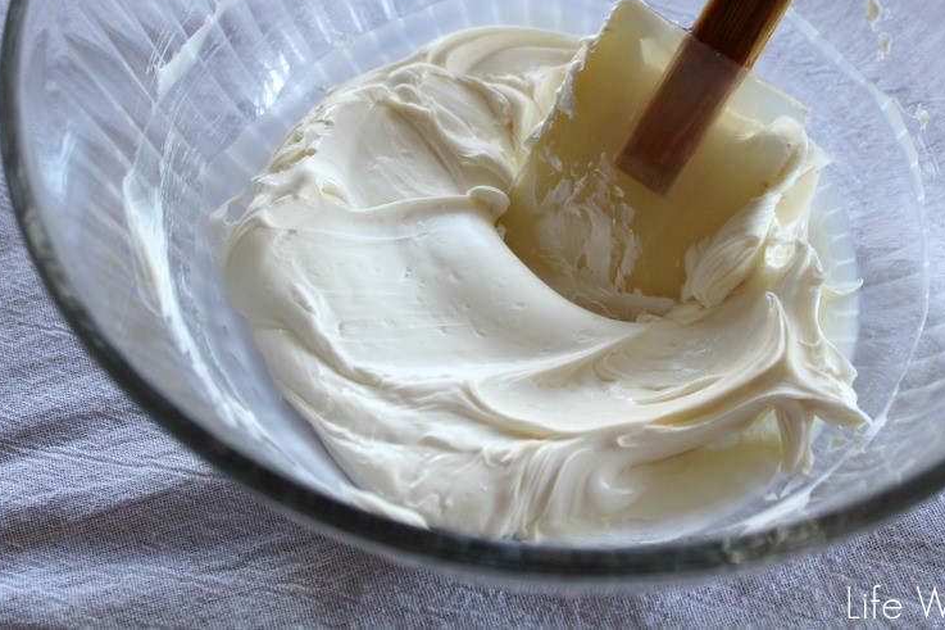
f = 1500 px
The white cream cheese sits 361 mm from the camera.
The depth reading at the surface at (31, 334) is 386 mm.
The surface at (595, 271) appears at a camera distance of 386 mm.
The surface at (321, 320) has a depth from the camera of 351 mm.
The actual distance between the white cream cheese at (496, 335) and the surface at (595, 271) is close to 38 mm.
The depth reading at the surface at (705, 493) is 340 mm.
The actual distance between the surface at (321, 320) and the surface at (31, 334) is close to 87 mm.
